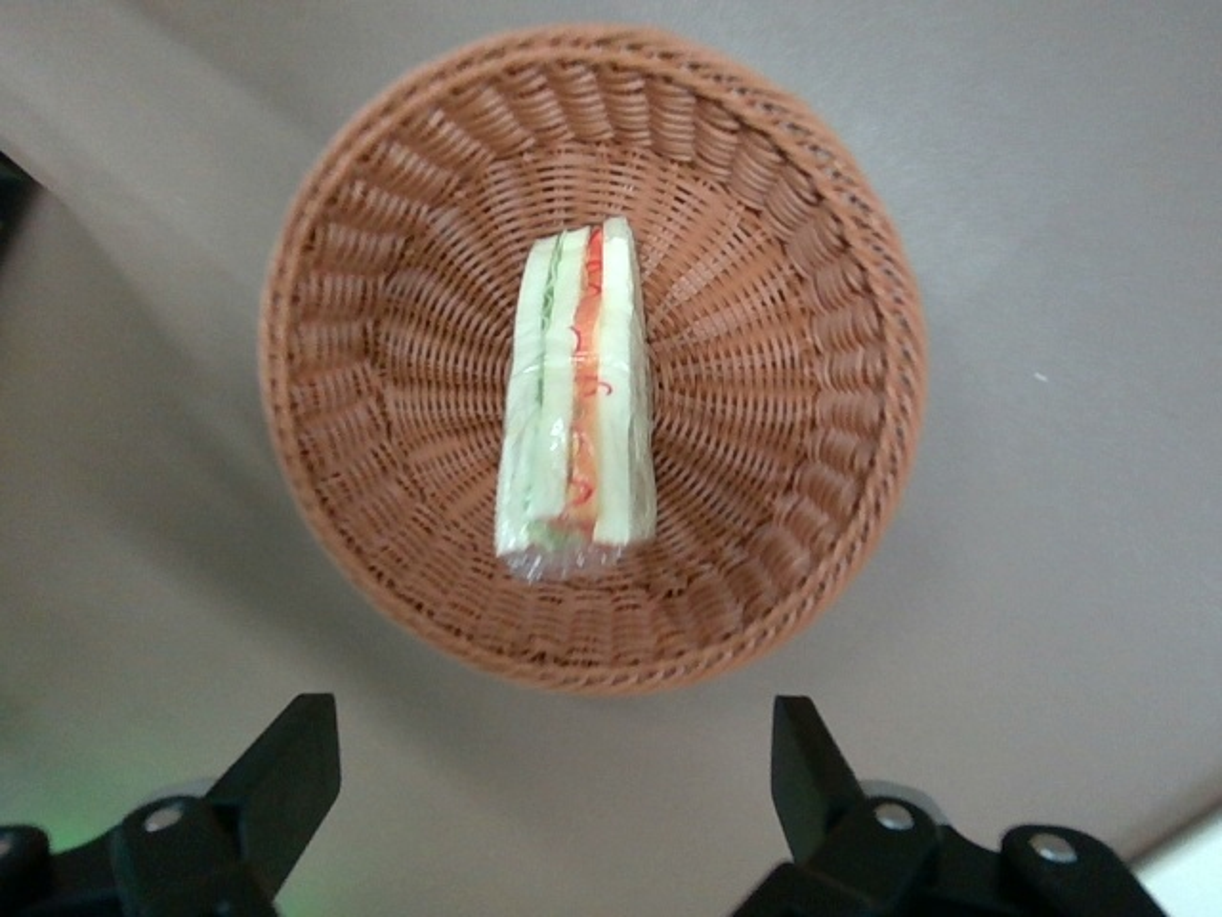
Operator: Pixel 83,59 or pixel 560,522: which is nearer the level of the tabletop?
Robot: Pixel 83,59 is lower.
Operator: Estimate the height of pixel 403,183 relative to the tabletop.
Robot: Its height is 2.9 centimeters.
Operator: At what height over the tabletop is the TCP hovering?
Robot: I'd estimate 22.6 centimeters.
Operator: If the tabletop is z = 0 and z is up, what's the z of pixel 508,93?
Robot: It's 3.8 centimeters up.
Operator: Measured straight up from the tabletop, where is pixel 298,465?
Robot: Its height is 5.5 centimeters.
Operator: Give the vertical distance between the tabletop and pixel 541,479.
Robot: Its height is 11.5 centimeters.
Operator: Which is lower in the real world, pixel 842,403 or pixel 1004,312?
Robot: It's pixel 1004,312.
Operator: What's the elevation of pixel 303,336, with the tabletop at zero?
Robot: It's 4.3 centimeters up.
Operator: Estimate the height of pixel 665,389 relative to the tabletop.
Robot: It's 1.5 centimeters up.
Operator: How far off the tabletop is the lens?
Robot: It's 36.4 centimeters up.
